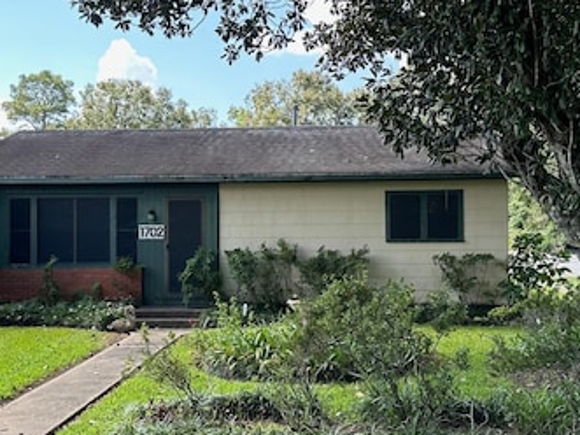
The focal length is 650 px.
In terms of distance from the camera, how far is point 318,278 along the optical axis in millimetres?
11639

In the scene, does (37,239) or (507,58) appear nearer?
(507,58)

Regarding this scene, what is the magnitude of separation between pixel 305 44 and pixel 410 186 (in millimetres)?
4505

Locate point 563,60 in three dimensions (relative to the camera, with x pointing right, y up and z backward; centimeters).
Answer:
(211, 122, -517)

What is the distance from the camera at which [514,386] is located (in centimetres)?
602

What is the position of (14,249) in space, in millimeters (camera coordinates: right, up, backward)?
(-5559, -655, -12826)

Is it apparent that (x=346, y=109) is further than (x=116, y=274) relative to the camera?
Yes

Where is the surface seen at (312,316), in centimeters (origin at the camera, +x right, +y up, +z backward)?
(17, -77, -506)

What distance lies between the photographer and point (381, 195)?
12.2 meters

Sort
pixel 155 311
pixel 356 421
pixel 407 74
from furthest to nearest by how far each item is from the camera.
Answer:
pixel 155 311
pixel 407 74
pixel 356 421

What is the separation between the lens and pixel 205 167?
12.6 meters

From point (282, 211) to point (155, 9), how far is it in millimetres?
5958

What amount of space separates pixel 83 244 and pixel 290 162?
446cm

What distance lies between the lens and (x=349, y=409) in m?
5.43

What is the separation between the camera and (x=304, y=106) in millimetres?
38070

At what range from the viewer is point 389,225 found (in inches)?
482

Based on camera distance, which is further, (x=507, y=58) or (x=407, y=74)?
(x=407, y=74)

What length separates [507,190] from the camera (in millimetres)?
11885

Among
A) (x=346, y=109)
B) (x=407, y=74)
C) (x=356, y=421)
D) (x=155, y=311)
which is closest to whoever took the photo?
(x=356, y=421)

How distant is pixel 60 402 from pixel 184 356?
7.22ft

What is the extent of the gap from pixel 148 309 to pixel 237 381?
5.29 metres

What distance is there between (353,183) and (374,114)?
5.09 meters

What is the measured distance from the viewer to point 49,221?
42.2 feet
